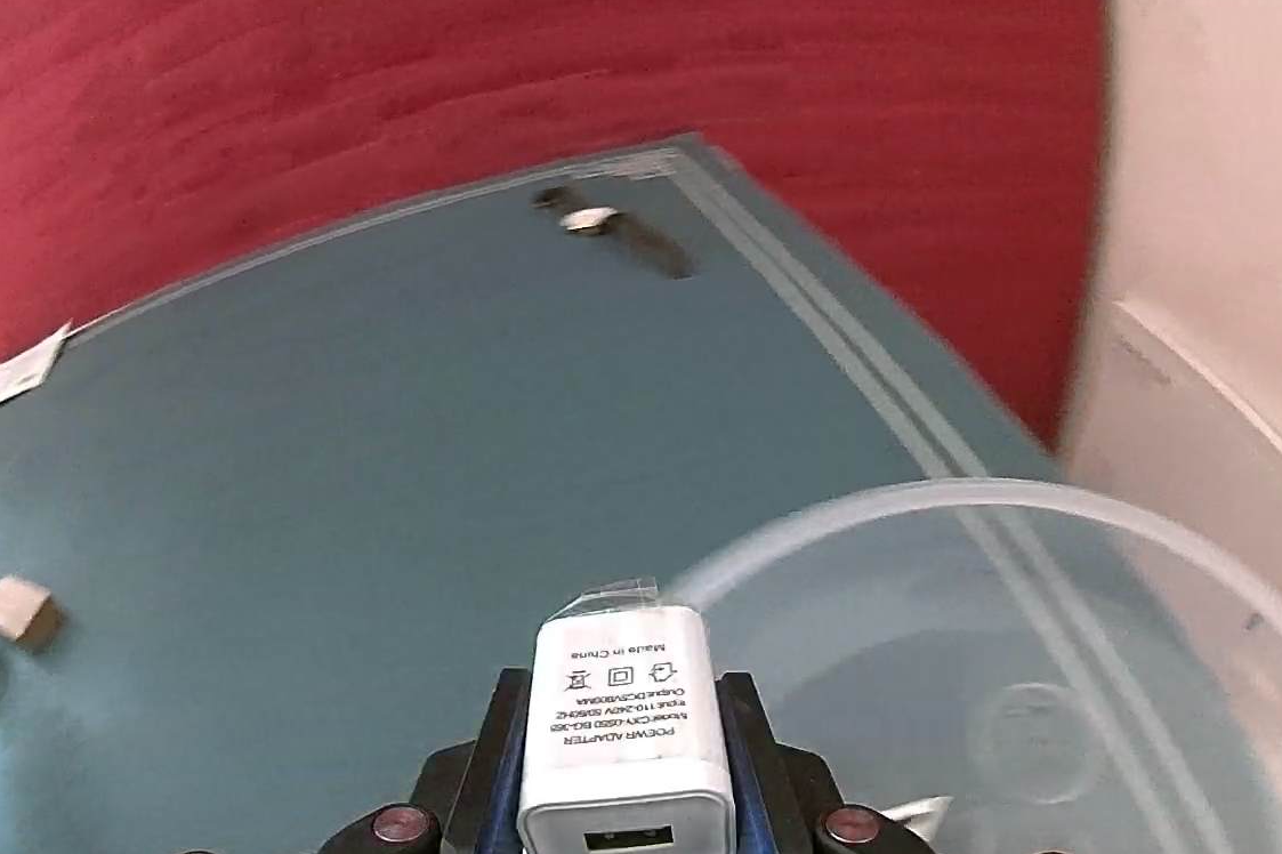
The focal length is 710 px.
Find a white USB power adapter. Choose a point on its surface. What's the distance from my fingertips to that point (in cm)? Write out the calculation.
Where the fingertips would meet: at (625, 700), depth ≈ 12.9 cm
White USB power adapter: at (628, 787), depth ≈ 8.5 cm
Forward = object depth - fingertip depth = 8.5 - 12.9 = -4.4 cm
Right of the fingertips ≈ 0.0 cm
Down from the fingertips ≈ -0.1 cm
Straight-line distance = √(forward² + right² + down²) = √((-4.4)² + 0.0² + (-0.1)²) = 4.4 cm
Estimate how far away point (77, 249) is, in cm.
51.2
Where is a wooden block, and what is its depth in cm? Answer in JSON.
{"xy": [19, 611], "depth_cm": 23.8}
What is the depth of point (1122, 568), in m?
0.17
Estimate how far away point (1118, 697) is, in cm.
16.2
